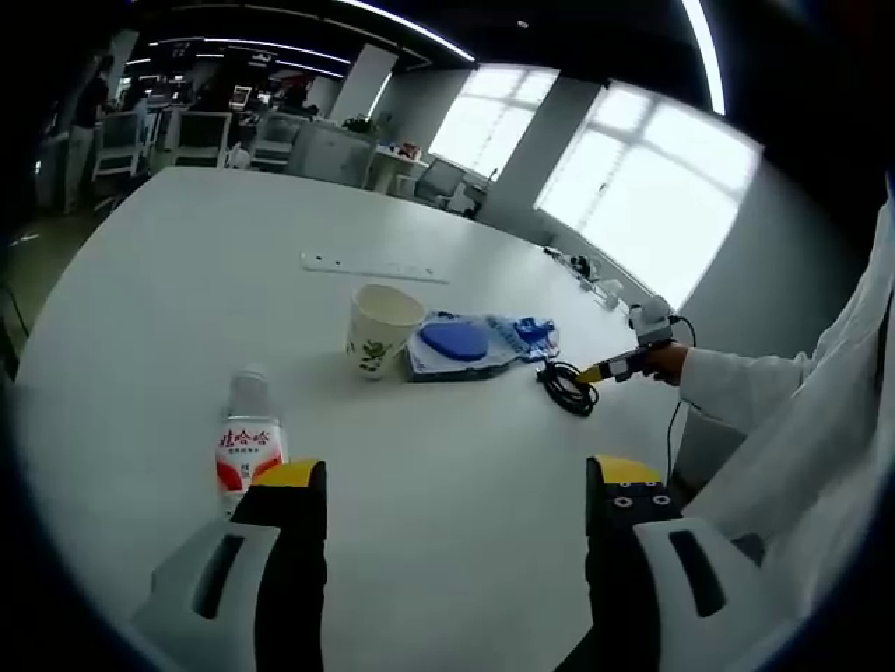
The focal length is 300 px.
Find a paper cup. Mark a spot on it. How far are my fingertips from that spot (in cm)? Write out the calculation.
Where the fingertips would meet: at (451, 446), depth: about 12.4 cm
Paper cup: at (371, 343), depth: about 26.9 cm
Forward = object depth - fingertip depth = 26.9 - 12.4 = 14.5 cm
Right of the fingertips: about -7.8 cm
Down from the fingertips: about -4.0 cm
Distance = sqrt(forward^2 + right^2 + down^2) = sqrt(14.5^2 + (-7.8)^2 + (-4.0)^2) = 16.9 cm
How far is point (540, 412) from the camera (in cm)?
39.3
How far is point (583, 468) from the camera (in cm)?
33.4
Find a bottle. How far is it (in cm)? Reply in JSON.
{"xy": [253, 440], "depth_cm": 13.9}
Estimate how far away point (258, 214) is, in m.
0.461
